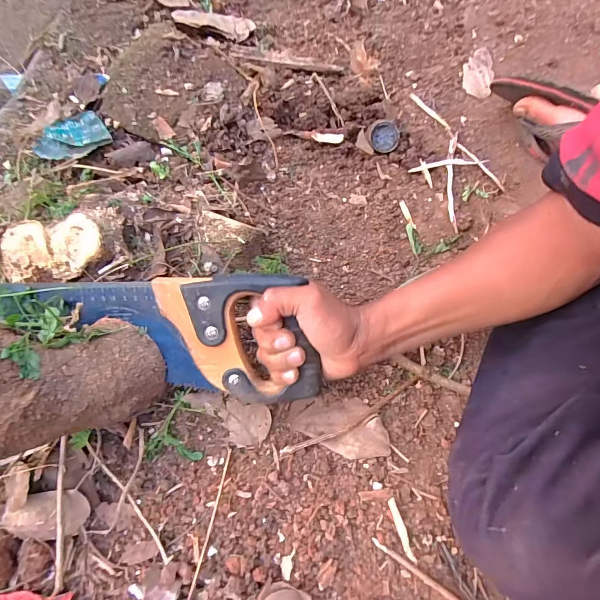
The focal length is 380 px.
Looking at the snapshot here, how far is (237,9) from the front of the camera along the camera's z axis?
0.59m

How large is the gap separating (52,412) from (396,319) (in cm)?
26.5

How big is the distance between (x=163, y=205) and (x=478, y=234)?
14.34 inches

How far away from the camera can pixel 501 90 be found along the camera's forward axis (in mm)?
465

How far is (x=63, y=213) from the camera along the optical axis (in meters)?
0.38

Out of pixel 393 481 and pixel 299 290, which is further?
pixel 393 481

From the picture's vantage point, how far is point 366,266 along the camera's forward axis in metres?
0.43

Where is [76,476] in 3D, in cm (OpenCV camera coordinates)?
(-19.7, 15.5, 33.1)

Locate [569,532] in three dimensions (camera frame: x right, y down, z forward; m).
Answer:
(0.163, 0.141, 0.228)

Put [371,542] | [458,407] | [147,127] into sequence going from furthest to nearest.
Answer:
[147,127], [458,407], [371,542]

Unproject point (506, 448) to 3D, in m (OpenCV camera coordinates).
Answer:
(0.142, 0.102, 0.260)

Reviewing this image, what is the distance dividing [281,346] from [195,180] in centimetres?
25.1

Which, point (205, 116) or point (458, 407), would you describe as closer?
point (458, 407)

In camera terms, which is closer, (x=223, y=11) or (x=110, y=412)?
(x=110, y=412)

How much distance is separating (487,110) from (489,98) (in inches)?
0.82

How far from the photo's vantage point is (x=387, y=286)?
0.42m

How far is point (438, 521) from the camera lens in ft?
1.08

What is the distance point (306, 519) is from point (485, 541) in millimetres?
148

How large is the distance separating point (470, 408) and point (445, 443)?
44 millimetres

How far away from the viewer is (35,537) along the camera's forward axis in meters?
0.32

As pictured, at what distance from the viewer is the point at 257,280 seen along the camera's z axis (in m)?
0.31

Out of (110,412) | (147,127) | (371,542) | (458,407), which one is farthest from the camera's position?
(147,127)

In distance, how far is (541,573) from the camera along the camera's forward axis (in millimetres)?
228
